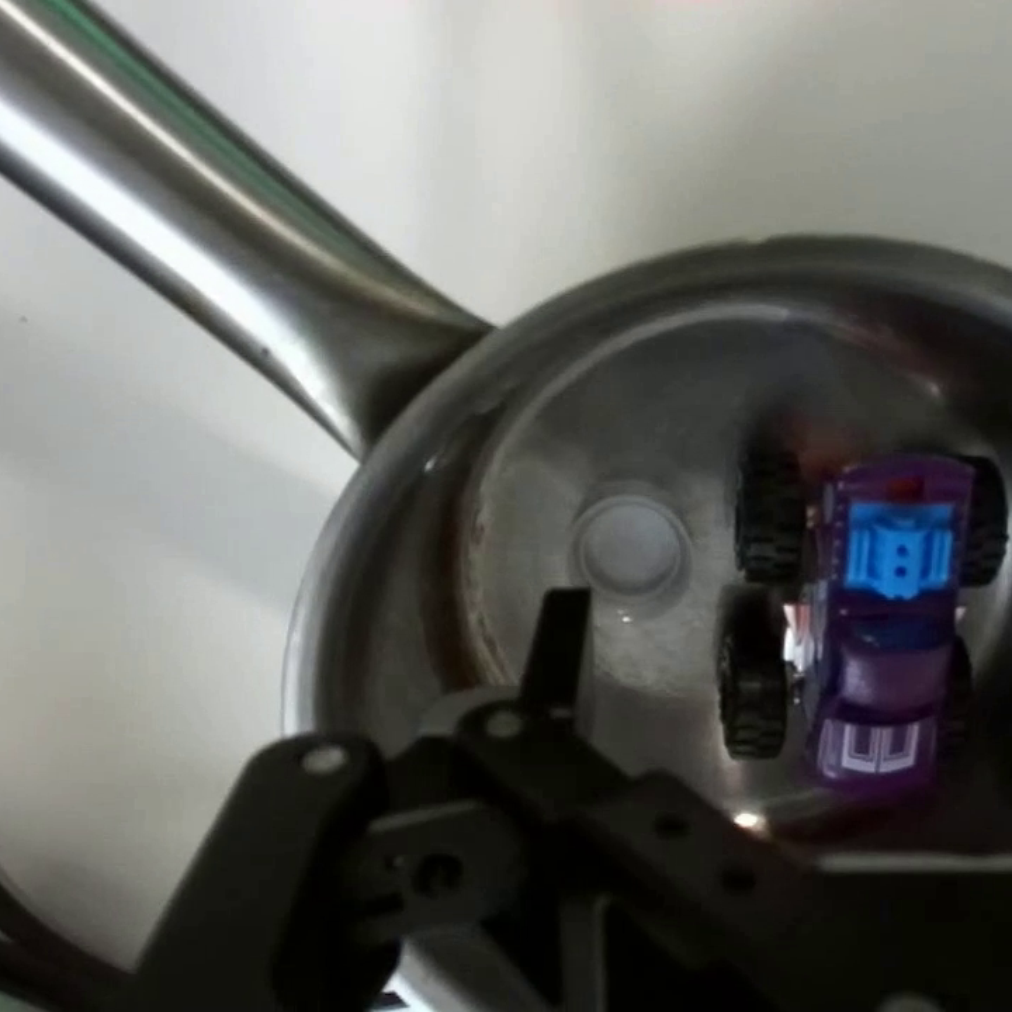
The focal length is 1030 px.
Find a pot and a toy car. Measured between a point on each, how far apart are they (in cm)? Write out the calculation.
Pot: pixel (546, 433), depth ≈ 22.4 cm
Toy car: pixel (870, 557), depth ≈ 19.0 cm
Difference in the image plane ≈ 6.8 cm
Depth difference = 22.4 − 19.0 = 3.4 cm
Total distance = √(difference in the image plane² + depth difference²) = √(6.8² + 3.4²) = 7.6 cm
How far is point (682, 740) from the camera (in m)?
0.24
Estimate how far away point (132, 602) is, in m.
0.23
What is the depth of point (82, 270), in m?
0.21
